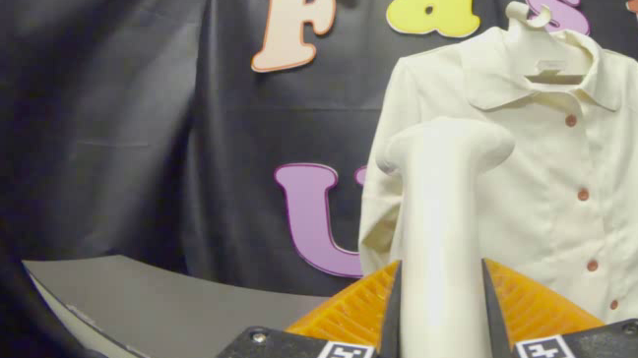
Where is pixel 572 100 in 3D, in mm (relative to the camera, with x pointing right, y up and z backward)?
(279, 96, -268)

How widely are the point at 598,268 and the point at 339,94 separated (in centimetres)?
61.6

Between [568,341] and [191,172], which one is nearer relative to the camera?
[568,341]

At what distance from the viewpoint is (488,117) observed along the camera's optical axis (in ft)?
0.98

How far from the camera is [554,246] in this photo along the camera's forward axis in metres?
0.26

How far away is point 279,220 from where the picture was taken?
2.497ft

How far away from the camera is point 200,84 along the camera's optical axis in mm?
741

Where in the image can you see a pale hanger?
(542, 49)

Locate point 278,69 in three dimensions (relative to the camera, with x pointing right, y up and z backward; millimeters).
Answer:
(-111, 285, -728)

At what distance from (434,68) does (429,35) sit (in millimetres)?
413

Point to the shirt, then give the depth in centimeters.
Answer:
(587, 172), 26.1 centimeters

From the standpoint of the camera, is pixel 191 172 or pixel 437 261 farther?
pixel 191 172

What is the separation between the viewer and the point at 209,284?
53.3cm

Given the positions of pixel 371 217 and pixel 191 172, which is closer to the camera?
pixel 371 217

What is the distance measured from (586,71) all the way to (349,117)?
0.49m

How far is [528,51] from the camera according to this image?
30.9 cm

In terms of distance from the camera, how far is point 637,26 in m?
0.49

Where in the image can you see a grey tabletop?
[154, 310]

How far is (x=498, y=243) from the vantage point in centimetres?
27.4

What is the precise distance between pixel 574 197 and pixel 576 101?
0.13 meters
